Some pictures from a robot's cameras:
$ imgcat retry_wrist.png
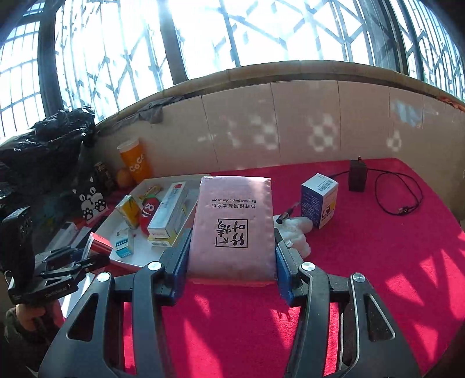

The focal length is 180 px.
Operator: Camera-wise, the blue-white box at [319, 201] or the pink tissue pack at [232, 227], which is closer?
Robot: pink tissue pack
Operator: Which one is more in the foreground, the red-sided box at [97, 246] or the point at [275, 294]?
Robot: red-sided box at [97, 246]
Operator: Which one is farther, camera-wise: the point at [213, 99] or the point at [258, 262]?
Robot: point at [213, 99]
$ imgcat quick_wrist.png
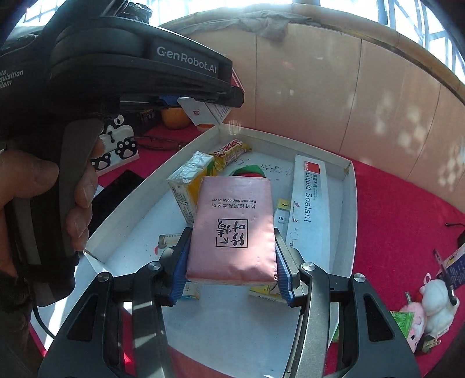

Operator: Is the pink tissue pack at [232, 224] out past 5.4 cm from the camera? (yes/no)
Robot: Yes.
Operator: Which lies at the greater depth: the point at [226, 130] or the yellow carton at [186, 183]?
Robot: point at [226, 130]
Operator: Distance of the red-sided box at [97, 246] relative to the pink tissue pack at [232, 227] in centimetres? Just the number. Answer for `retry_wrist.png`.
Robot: 19.9
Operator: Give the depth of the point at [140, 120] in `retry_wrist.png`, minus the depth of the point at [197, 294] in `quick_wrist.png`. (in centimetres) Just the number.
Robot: 38.1
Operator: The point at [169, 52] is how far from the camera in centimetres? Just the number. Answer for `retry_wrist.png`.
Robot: 49.1
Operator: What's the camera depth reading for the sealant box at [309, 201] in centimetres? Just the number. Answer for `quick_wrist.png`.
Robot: 16.9
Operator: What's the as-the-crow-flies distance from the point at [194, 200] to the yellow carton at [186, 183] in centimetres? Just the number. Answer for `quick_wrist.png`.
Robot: 2.2
